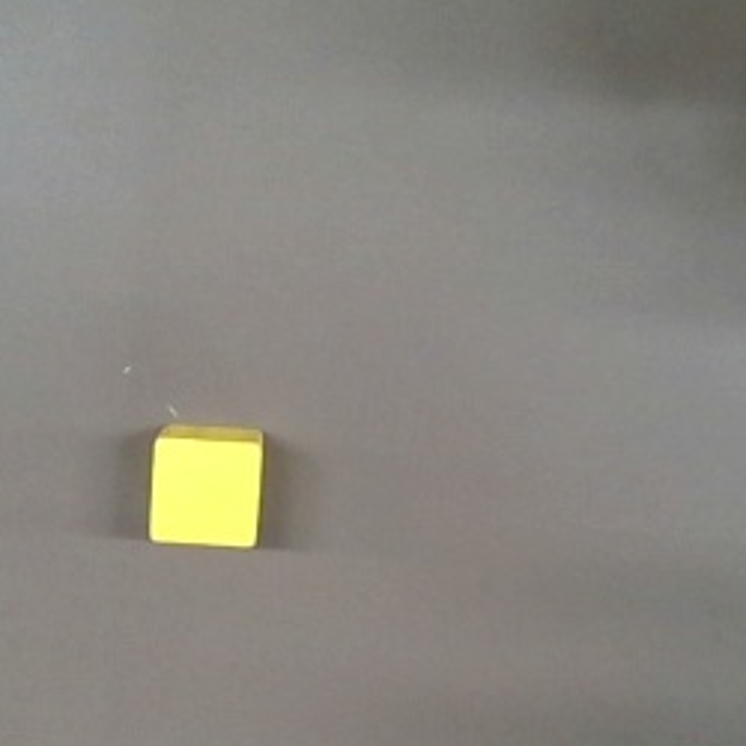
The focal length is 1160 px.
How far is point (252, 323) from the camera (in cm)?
56.7
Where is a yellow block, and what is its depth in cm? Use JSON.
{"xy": [204, 487], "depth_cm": 53.2}
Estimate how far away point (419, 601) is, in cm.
59.4
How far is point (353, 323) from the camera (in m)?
0.57
